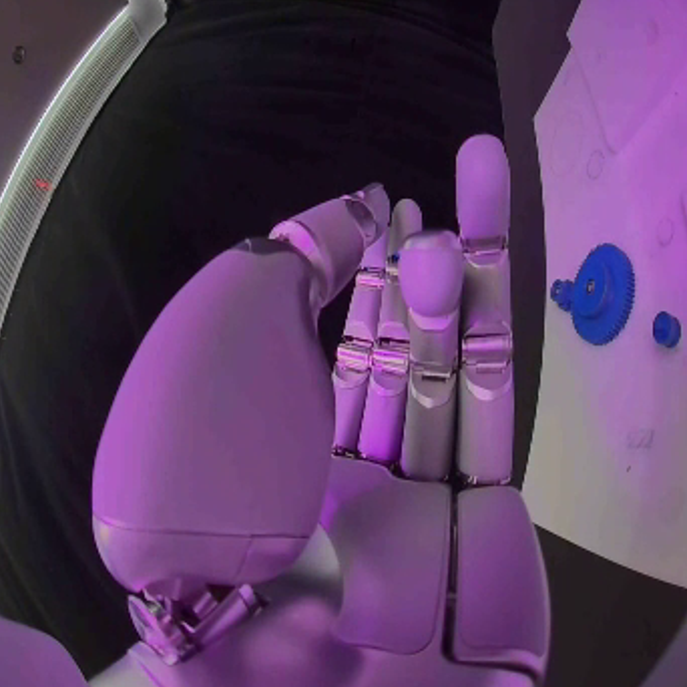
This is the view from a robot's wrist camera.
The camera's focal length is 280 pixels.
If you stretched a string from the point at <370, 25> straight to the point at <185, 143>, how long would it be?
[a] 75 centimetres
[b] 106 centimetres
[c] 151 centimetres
a

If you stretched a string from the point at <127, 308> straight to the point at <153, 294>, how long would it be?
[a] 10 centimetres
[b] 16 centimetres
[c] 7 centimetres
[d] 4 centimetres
a

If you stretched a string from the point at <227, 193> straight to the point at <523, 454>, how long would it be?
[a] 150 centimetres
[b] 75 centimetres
b

